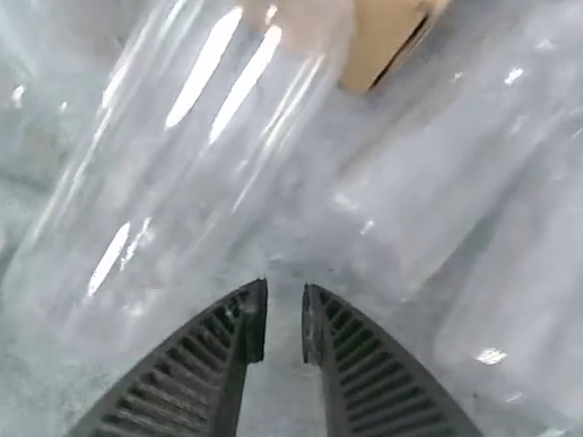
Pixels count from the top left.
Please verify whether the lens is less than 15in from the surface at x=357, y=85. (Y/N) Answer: Y.
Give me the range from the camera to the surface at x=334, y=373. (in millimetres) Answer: Around 100mm.
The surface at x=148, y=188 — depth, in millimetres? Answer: Around 158mm.
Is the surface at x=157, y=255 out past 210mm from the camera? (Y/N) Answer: N.
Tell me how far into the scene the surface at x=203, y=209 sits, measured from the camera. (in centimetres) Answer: Around 15.9cm.
